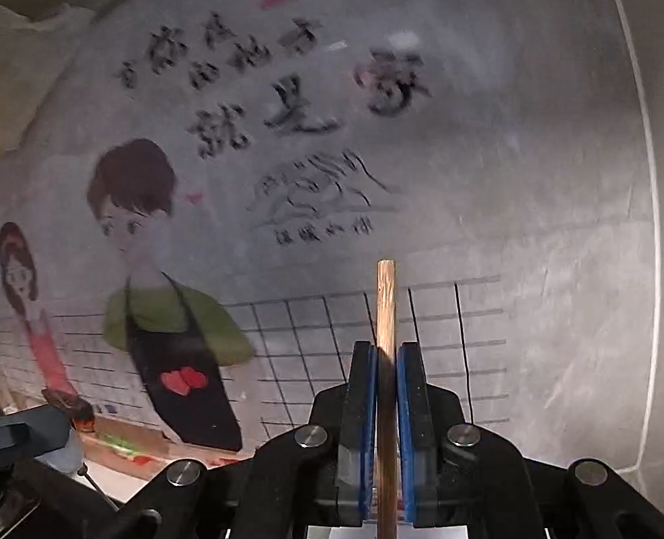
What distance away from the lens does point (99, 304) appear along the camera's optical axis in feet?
1.723

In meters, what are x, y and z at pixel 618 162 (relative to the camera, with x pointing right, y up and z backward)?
(0.227, 0.085, -0.265)

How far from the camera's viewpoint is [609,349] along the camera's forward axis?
31.1 centimetres

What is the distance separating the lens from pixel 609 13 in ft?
0.750

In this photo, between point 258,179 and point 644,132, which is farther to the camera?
point 258,179

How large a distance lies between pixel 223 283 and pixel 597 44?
16.51 inches

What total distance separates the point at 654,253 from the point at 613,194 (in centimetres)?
6.7

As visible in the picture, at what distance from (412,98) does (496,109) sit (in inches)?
2.70

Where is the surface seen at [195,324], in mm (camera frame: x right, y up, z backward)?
(-160, -64, -462)

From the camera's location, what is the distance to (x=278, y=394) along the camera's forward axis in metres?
0.451

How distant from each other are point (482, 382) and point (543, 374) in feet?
0.197

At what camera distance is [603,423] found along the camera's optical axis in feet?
1.093

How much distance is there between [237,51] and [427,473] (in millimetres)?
383

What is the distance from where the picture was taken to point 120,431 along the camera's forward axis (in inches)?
24.25

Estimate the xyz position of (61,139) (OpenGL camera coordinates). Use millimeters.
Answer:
(-384, 171, -467)

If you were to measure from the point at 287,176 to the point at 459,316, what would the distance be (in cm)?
19.8

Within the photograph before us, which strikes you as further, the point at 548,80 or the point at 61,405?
the point at 61,405

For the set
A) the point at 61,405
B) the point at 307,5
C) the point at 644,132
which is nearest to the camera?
the point at 644,132

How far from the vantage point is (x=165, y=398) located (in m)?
0.531

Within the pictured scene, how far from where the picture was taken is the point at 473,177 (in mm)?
312

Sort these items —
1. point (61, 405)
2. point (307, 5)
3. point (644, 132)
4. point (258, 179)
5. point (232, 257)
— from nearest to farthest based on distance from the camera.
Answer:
point (644, 132)
point (307, 5)
point (258, 179)
point (232, 257)
point (61, 405)

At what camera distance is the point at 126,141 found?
423mm

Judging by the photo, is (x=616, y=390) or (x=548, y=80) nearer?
(x=548, y=80)
